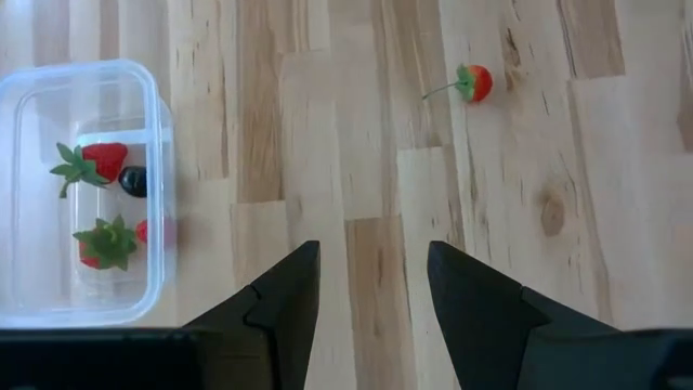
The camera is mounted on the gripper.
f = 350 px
Suppose the tupperware gets flicked horizontally so it leaves the picture as soon as possible. Does it go right or left?
Answer:
Left.
If the robot shifts sideways to the camera's left, does it go toward or away from the tupperware?
Answer:
Toward.
